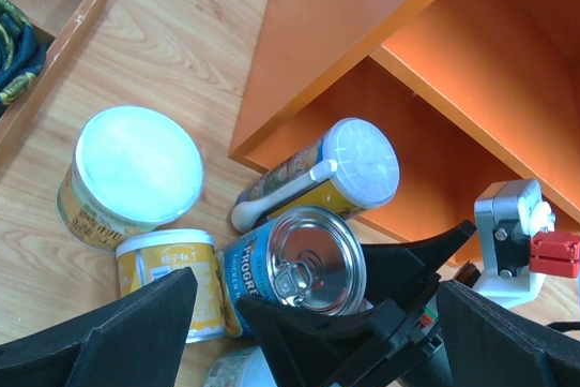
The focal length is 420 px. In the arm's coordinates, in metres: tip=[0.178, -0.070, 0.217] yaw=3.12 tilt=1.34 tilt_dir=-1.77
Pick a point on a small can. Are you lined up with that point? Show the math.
Small can: at (301, 261)
Going straight down, the gripper lands at: (138, 347)
Gap right in the picture ≈ 0.065 m
Gap up in the picture ≈ 0.053 m
Picture right, in the arm's axes = (cos(yaw), sin(yaw)) = (cos(3.12), sin(3.12)) = (-1.000, 0.022)
Picture up, in the arm's axes = (-sin(yaw), cos(yaw)) = (-0.022, -1.000)
Move = gap right * picture right + gap up * picture up = 0.065 * (-1.000, 0.022) + 0.053 * (-0.022, -1.000) = (-0.066, -0.052) m
Goal = tip + move = (0.178, -0.070) + (-0.066, -0.052) = (0.112, -0.122) m
Distance to move = sqrt((-0.066)^2 + (-0.052)^2) = 0.084 m
Lined up (within 0.02 m)? 0.084 >= 0.02, so no
